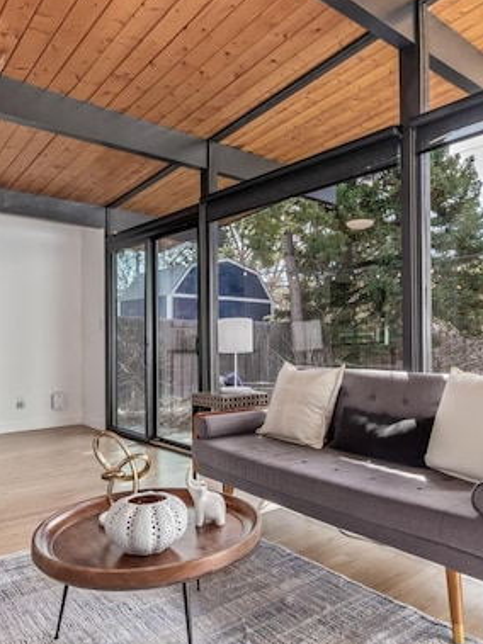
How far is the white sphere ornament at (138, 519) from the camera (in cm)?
166.5
